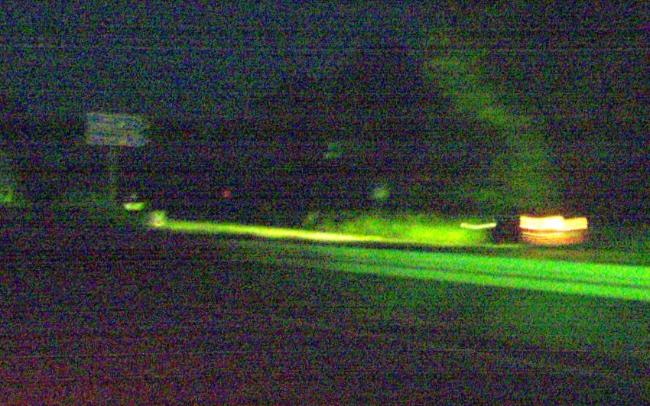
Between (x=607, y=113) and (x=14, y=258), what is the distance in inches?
903

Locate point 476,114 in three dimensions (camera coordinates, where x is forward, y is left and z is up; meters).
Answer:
(39.14, -7.94, 4.52)

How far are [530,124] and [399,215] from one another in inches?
364

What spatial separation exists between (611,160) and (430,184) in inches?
646

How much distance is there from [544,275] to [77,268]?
10170 mm

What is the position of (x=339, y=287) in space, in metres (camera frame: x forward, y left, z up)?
(10.06, -0.22, -1.06)

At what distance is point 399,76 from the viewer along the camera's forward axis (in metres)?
68.6

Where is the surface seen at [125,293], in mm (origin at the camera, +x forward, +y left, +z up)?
(11605, 2784, -1256)

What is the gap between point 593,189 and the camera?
101 feet

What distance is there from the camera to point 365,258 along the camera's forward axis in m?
9.53

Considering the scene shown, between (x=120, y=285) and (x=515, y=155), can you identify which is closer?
(x=120, y=285)

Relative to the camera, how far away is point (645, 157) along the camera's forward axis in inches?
1165

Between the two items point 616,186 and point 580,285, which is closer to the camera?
point 580,285

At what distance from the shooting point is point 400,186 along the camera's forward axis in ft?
155

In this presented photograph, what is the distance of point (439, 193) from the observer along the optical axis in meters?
44.7

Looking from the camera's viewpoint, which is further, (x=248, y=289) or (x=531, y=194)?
(x=531, y=194)

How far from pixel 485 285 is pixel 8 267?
37.4 feet

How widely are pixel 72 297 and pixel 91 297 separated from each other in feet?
0.79

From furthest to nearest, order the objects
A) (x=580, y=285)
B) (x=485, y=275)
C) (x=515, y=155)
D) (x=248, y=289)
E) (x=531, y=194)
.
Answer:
(x=515, y=155)
(x=531, y=194)
(x=248, y=289)
(x=485, y=275)
(x=580, y=285)

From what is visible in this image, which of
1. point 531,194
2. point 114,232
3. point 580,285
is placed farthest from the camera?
point 531,194

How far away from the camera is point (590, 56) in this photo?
2347 centimetres

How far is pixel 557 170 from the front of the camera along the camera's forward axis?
3264 cm

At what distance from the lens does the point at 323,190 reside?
62260 mm
